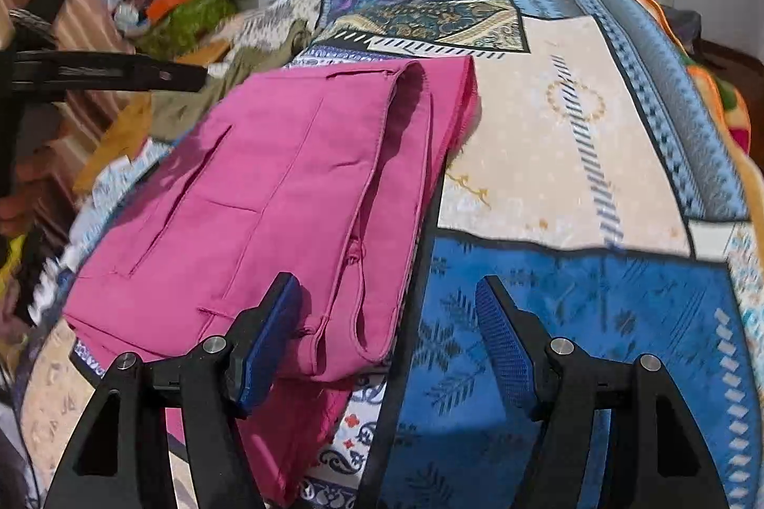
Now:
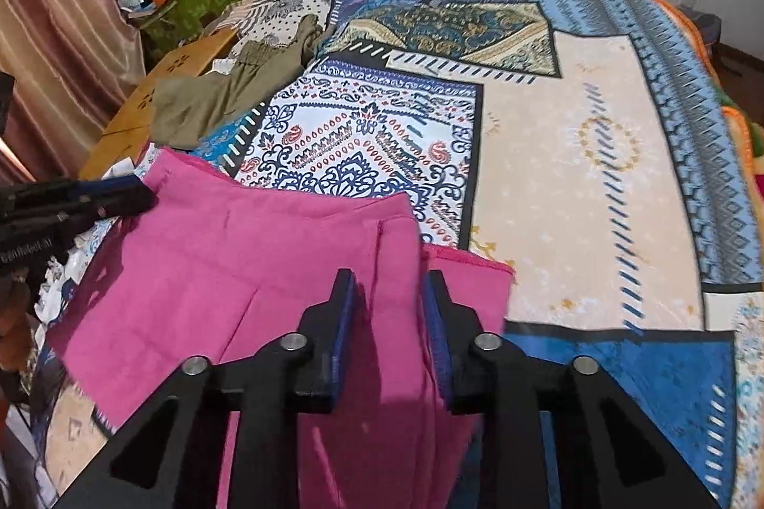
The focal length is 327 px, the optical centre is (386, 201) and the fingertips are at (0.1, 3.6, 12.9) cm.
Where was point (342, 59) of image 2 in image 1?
[328, 44]
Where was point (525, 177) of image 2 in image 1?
[495, 129]
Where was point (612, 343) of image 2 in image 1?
[595, 260]
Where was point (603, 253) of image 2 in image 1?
[576, 185]
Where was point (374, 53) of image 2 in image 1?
[357, 39]
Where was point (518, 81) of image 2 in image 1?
[488, 56]
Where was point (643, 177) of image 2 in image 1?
[611, 126]
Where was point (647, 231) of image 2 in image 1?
[618, 167]
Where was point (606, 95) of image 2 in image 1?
[571, 63]
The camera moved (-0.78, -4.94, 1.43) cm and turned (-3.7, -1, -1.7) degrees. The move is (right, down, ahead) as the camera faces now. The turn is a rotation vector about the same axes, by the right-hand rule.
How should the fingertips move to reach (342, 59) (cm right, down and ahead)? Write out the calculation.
In image 1: (328, 44)
Lens distortion: too large to triangulate
Depth ≈ 26.9 cm
Right of the camera ≈ -3.9 cm
Down from the camera ≈ -12.7 cm
From the fingertips = (right, down, depth) − fingertips = (-3.9, -12.7, 26.9) − (0.1, 3.6, 12.9) = (-4.0, -16.3, 14.0) cm
Between the fingers? no
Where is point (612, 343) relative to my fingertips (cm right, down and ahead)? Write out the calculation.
In image 1: (595, 260)
Lens distortion: too large to triangulate
Depth ≈ 12.8 cm
Right of the camera ≈ 11.9 cm
Down from the camera ≈ 7.4 cm
From the fingertips = (right, down, depth) − fingertips = (11.9, 7.4, 12.8) − (0.1, 3.6, 12.9) = (11.8, 3.8, -0.1) cm
Between the fingers? no
